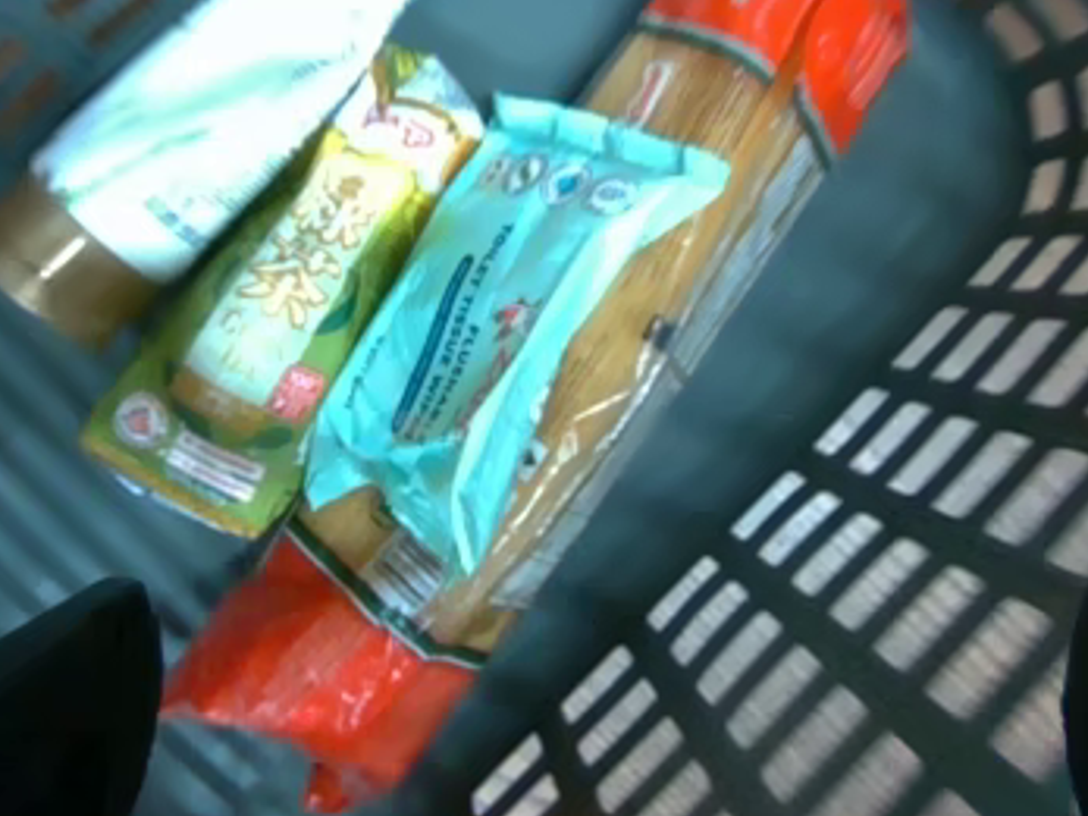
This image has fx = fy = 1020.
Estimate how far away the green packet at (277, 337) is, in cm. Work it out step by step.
Real span ≈ 13.6 cm
Opposite edges: (164, 497), (456, 88)
Span in the image = sqrt((456 - 164)^2 + (497 - 88)^2) = 503 px
Distance = focal length * real span / span in the image = 1020 * 13.6 / 503 = 27.6 cm
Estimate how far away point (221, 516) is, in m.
0.269
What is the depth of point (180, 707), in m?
0.254
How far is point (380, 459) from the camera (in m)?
0.272
